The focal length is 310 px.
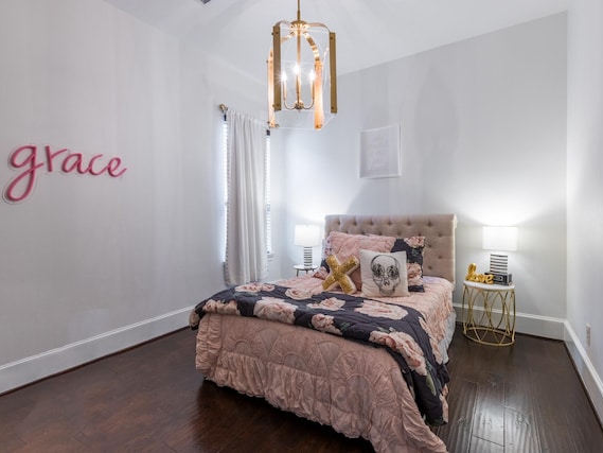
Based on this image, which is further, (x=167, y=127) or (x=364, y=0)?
(x=167, y=127)

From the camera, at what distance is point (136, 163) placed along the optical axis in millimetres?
2949

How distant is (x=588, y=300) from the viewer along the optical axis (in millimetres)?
2085

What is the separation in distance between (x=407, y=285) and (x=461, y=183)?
4.93 feet

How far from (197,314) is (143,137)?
6.05ft

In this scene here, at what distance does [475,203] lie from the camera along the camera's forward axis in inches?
126

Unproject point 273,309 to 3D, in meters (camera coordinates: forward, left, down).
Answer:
(1.95, 0.17, 0.52)

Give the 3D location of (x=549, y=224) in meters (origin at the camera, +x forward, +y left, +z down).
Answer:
(2.88, -2.34, -0.02)

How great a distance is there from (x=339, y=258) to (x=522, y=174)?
6.45ft

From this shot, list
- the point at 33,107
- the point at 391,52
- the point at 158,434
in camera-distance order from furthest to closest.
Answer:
the point at 391,52 > the point at 33,107 > the point at 158,434

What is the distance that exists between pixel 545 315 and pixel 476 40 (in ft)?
9.31

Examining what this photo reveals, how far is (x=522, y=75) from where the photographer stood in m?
2.96

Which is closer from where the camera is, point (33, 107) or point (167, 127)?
point (33, 107)

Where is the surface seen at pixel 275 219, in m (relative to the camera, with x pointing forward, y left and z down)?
(4.52, 0.39, -0.11)

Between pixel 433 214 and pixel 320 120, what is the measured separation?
1885 millimetres

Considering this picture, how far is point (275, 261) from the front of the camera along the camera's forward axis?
15.1ft

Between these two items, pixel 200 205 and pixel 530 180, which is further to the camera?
pixel 200 205

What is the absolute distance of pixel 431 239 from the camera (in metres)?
3.26

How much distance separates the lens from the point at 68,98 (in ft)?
8.12

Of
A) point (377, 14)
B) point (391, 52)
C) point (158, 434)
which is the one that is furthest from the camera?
point (391, 52)

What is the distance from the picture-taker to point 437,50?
11.0 feet

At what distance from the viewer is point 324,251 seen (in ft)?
10.8

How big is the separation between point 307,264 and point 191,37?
2893 millimetres
